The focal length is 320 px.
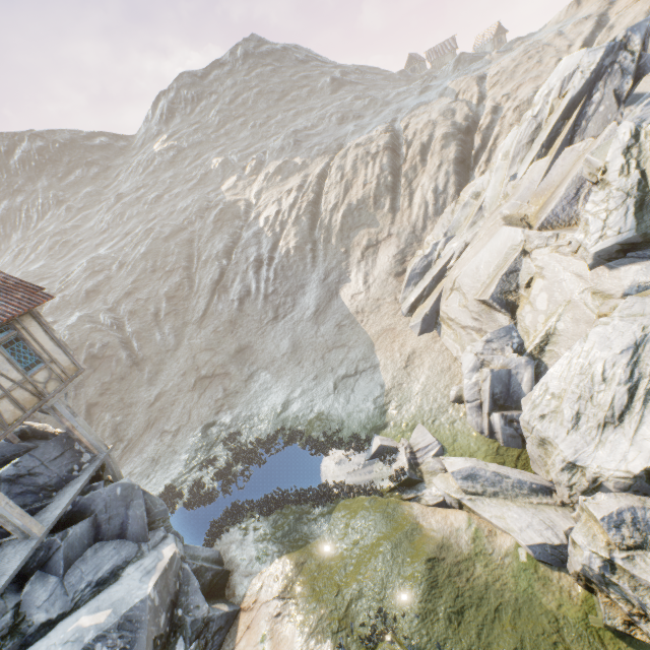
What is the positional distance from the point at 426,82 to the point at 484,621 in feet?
240

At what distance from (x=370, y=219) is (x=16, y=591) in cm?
3148

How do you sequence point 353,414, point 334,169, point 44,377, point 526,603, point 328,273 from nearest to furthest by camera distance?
point 526,603
point 44,377
point 353,414
point 328,273
point 334,169

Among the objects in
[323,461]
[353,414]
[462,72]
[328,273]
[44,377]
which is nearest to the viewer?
[44,377]

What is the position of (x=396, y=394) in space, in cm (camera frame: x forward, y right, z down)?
(1842, 406, 394)

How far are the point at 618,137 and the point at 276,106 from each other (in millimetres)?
81759

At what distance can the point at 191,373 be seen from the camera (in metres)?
28.1

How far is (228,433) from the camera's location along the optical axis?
22047 mm

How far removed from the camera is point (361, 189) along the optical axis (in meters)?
34.6

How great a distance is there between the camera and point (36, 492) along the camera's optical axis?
38.3ft

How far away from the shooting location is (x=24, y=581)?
10.3m

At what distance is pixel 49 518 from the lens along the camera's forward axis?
10.8 m

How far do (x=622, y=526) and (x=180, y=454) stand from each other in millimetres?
22756

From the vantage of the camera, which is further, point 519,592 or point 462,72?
point 462,72

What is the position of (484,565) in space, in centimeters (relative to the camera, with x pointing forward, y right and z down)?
(985, 485, 728)

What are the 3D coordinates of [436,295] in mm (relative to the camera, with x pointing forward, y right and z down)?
(21438, 7336, -1976)

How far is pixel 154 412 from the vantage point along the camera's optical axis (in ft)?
86.9

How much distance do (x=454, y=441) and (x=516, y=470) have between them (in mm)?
2858

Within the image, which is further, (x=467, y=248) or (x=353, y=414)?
(x=467, y=248)

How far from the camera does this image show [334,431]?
60.7ft

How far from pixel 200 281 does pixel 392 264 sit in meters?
22.2

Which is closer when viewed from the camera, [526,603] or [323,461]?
[526,603]

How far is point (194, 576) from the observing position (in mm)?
11609
